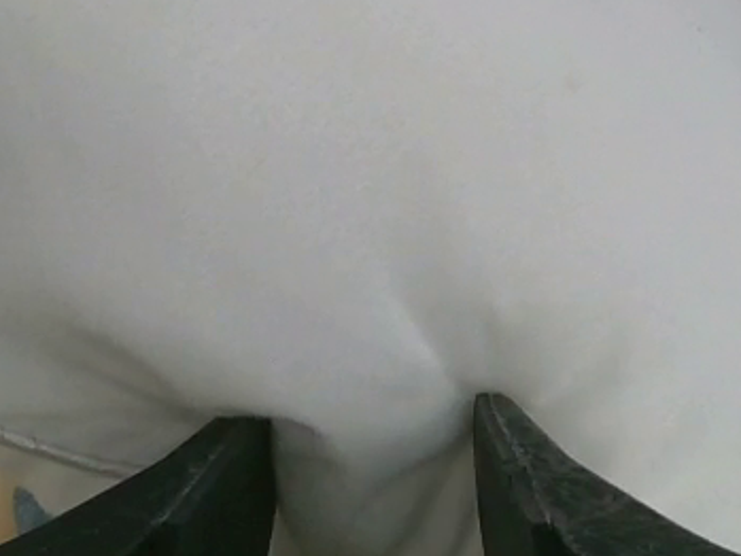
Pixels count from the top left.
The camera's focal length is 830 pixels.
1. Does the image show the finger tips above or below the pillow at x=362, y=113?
Below.
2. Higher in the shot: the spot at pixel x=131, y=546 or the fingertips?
The fingertips.
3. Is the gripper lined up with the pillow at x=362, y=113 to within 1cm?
Nope.
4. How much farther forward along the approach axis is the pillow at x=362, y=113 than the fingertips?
1.8in.
